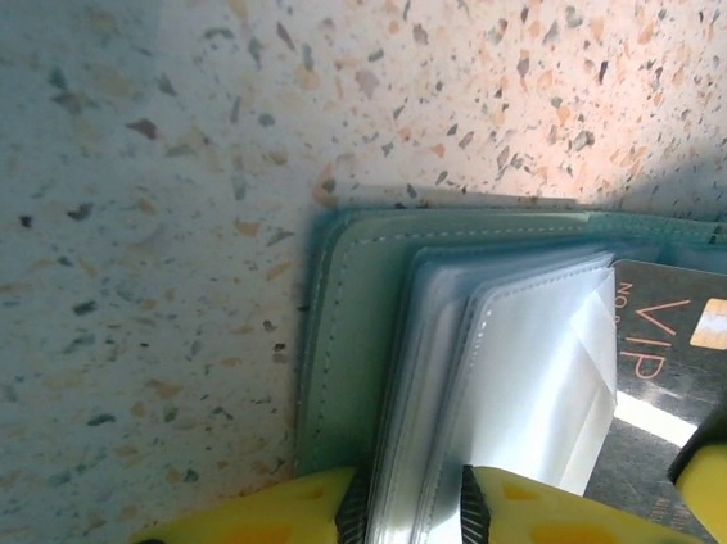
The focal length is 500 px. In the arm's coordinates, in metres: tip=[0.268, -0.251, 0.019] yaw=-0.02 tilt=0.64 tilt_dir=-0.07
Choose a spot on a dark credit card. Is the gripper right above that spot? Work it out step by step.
Dark credit card: pixel (714, 359)
Where the gripper would land: (412, 490)
Gap right in the image ≈ 0.064 m
Gap up in the image ≈ 0.014 m
Image right, in the arm's axes = (cos(yaw), sin(yaw)) = (cos(-0.02), sin(-0.02)) = (1.000, -0.020)
Image up, in the arm's axes = (-sin(yaw), cos(yaw)) = (0.020, 1.000)
Move = gap right * image right + gap up * image up = 0.064 * (1.000, -0.020) + 0.014 * (0.020, 1.000) = (0.064, 0.013) m
New position = tip + move = (0.268, -0.251) + (0.064, 0.013) = (0.332, -0.238) m
Distance to move = sqrt(0.064^2 + 0.013^2) = 0.065 m
Lined up (within 0.02 m)? 0.065 >= 0.02, so no
